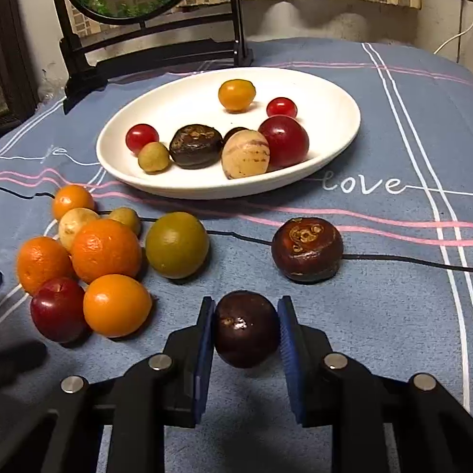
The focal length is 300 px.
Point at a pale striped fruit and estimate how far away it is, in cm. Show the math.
Location: (245, 154)
Edges: (220, 157), (269, 149)
Size in the image = √((269 - 220)² + (157 - 149)²) = 50 px
Actual size ≈ 3.4 cm
Depth = focal length · actual size / size in the image = 300 · 3.4 / 50 = 20.4 cm
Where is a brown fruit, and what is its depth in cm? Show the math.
Location: (306, 249)
Edges: (271, 250), (343, 250)
Size in the image = 343 - 271 = 72 px
Actual size ≈ 4.1 cm
Depth = focal length · actual size / size in the image = 300 · 4.1 / 72 = 17.1 cm
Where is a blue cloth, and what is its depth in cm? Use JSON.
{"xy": [469, 302], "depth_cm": 13.2}
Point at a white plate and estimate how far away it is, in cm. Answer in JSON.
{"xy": [329, 158], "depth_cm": 19.5}
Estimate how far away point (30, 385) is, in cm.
12.8
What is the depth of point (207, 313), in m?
0.108
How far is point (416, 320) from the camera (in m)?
0.135
